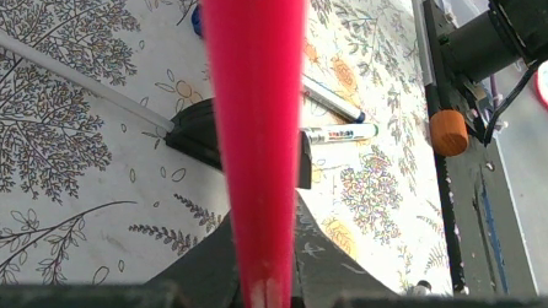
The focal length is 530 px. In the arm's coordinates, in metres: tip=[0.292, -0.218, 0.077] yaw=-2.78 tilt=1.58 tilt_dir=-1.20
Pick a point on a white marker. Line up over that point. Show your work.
White marker: at (338, 134)
Going straight down, the gripper lands at: (137, 281)
Error right in the picture ≈ 0.117 m
Error up in the picture ≈ 0.135 m
Picture right, in the arm's axes = (cos(yaw), sin(yaw)) = (cos(-2.78), sin(-2.78)) = (-0.935, -0.354)
Picture up, in the arm's axes = (-sin(yaw), cos(yaw)) = (0.354, -0.935)
Move = error right * picture right + error up * picture up = 0.117 * (-0.935, -0.354) + 0.135 * (0.354, -0.935) = (-0.062, -0.168) m
Target = tip + move = (0.292, -0.218) + (-0.062, -0.168) = (0.230, -0.386) m
Length of the move = sqrt((-0.062)^2 + (-0.168)^2) = 0.179 m
Lined up already (within 0.02 m)? 0.179 >= 0.02, so no
